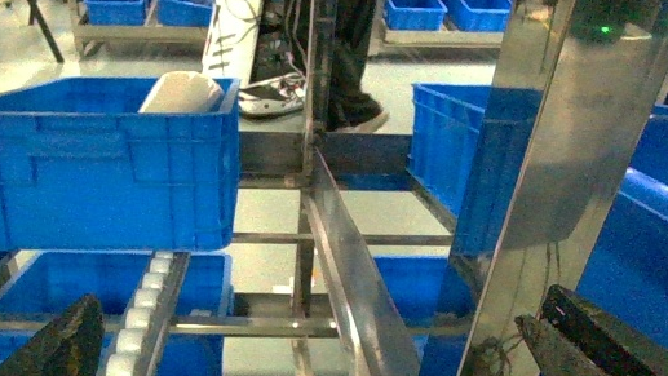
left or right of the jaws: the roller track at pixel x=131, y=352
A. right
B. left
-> B. left
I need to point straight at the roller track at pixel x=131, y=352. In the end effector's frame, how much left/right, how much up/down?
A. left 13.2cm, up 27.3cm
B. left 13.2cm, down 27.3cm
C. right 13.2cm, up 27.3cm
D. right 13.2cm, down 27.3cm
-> B. left 13.2cm, down 27.3cm
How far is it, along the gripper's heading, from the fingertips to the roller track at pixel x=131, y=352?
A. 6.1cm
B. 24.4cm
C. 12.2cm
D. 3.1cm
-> B. 24.4cm
